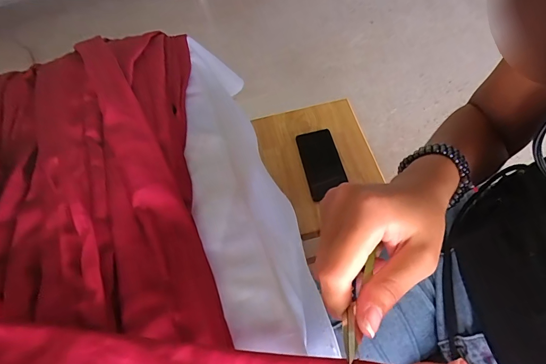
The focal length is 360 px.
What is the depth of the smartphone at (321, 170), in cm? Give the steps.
Edges: (302, 134), (321, 200)
Actual size across the line of sight ≈ 13.6 cm
Size in pixels = √((321 − 302)² + (200 − 134)²) = 69 px
Depth = focal length × actual size / size in pixels = 360 × 13.6 / 69 = 71.0 cm
